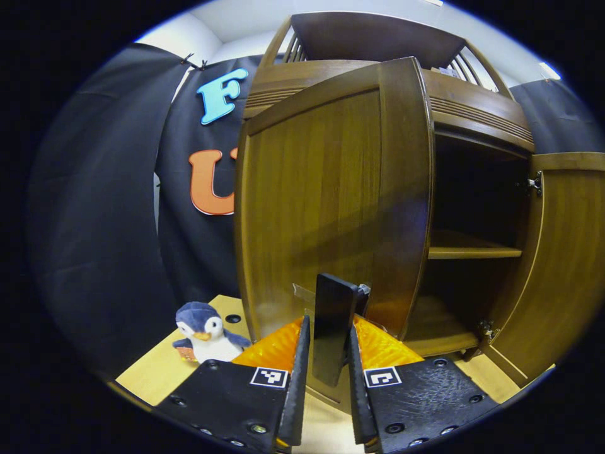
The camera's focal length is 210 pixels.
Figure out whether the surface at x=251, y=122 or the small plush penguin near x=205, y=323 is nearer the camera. surface at x=251, y=122
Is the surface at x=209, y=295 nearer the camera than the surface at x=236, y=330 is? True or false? False
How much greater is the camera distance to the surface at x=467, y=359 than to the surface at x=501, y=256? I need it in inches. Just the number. 2.4
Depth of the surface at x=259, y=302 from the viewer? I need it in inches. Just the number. 12.2
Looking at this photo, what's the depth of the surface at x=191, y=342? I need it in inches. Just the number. 12.4
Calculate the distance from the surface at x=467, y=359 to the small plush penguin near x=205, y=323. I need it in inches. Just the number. 24.9
